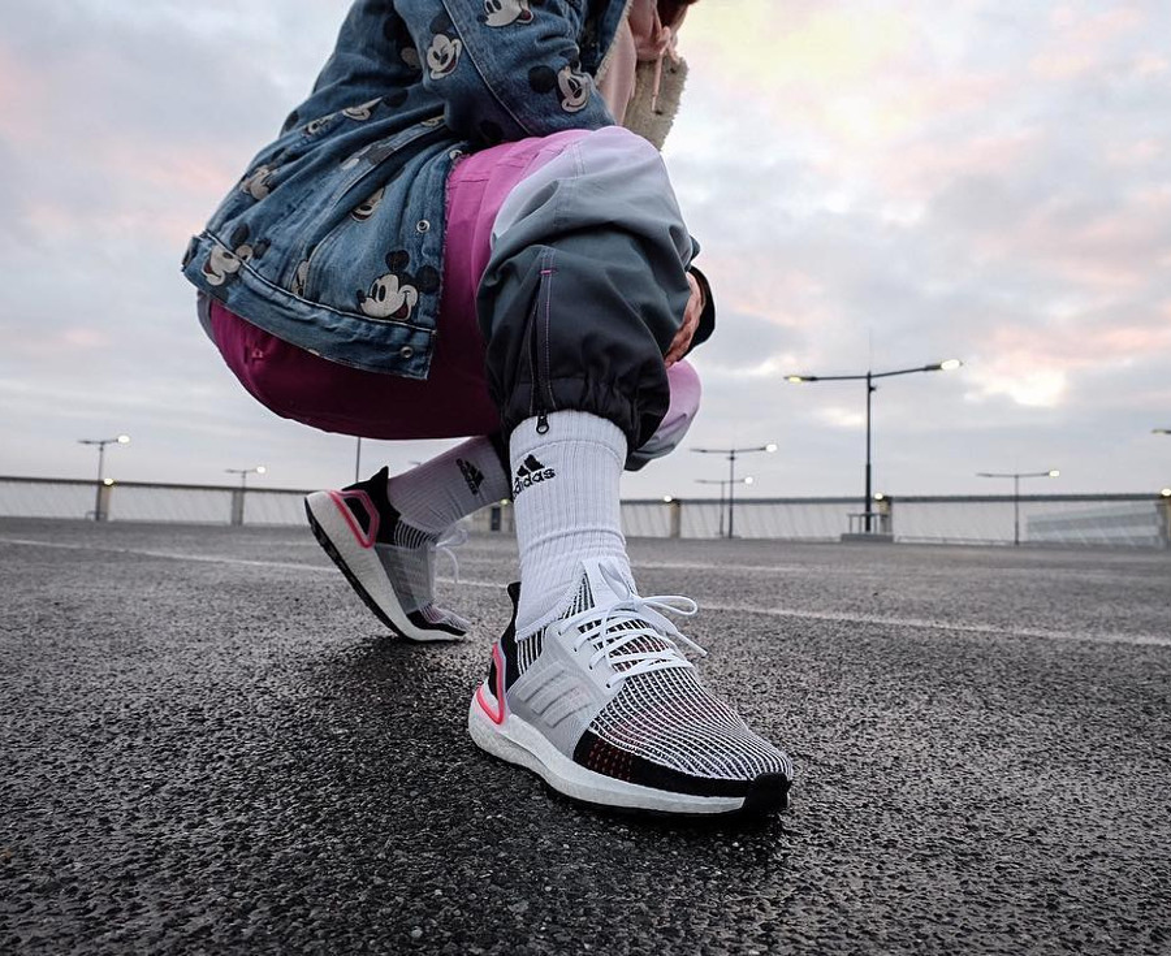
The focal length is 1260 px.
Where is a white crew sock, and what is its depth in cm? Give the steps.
Position in the image: (564, 507)
Endpoints: (543, 624), (579, 411)
Span in pixels = sqrt((579 - 543)^2 + (624 - 411)^2) = 216 px
True span ≈ 17.3 cm
Depth = focal length * true span / span in pixels = 1260 * 17.3 / 216 = 100.9 cm
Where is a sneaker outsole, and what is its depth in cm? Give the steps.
Position in the image: (608, 787)
Endpoints: (472, 740), (785, 808)
Span in pixels = sqrt((785 - 472)^2 + (808 - 740)^2) = 320 px
True span ≈ 21.6 cm
Depth = focal length * true span / span in pixels = 1260 * 21.6 / 320 = 85.0 cm
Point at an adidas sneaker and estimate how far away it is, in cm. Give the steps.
Position in the image: (622, 709)
Endpoints: (497, 641), (786, 800)
Span in pixels = sqrt((786 - 497)^2 + (800 - 641)^2) = 330 px
True span ≈ 23.9 cm
Depth = focal length * true span / span in pixels = 1260 * 23.9 / 330 = 91.3 cm
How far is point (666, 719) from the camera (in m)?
0.89
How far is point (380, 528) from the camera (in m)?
1.46
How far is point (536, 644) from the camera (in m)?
0.98
